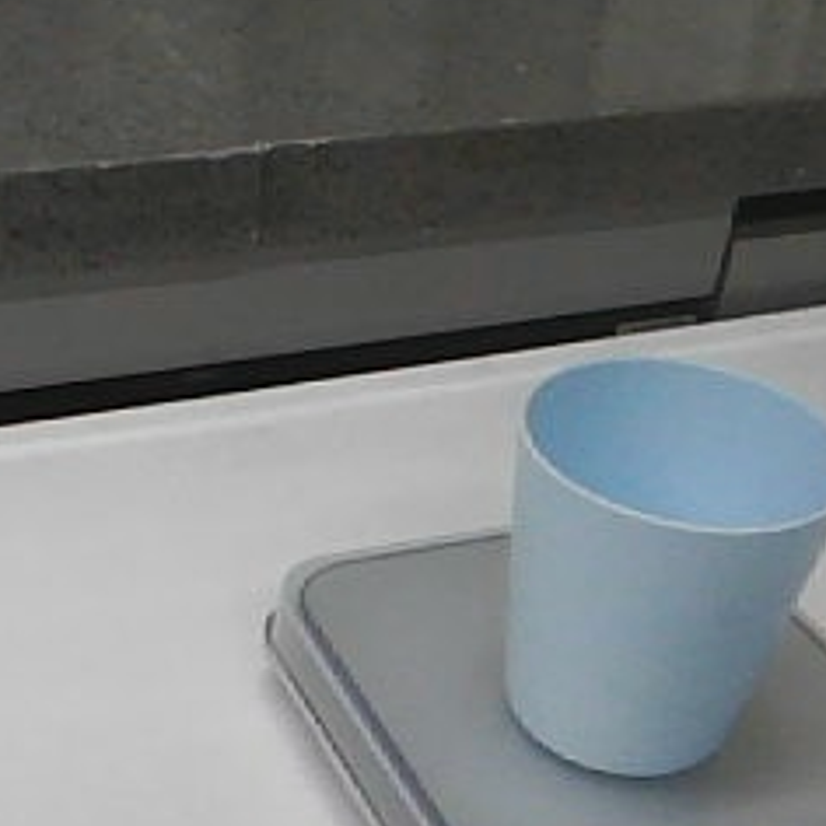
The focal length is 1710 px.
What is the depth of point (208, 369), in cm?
64.1
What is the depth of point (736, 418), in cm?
41.9
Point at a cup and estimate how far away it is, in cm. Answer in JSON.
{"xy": [656, 673], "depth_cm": 39.4}
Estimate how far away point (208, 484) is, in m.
0.585
